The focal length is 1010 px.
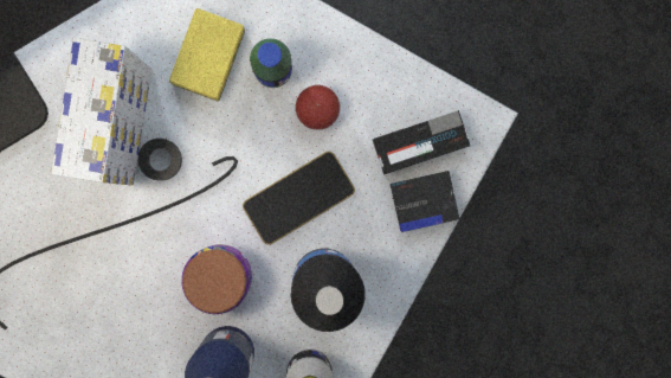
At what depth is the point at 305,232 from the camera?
56.12 inches

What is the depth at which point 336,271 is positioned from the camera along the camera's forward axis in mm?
1167

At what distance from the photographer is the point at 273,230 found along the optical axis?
1.416 m

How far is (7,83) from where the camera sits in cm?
140.5

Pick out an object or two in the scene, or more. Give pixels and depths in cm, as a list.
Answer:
- box (425, 202): 140.2 cm
- jar (217, 279): 132.5 cm
- phone (298, 198): 141.8 cm

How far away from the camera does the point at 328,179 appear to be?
1.419 meters

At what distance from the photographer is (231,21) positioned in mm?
1391

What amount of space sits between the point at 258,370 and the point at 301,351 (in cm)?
6.7

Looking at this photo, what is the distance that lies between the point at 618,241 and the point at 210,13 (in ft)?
3.965

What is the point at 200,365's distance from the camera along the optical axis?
1.201 meters

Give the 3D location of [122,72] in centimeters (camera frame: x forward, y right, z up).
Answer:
(121.7, -25.5, 13.9)

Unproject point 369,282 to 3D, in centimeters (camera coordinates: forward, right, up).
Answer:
(142.7, 4.8, -13.2)

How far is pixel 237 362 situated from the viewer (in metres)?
1.223
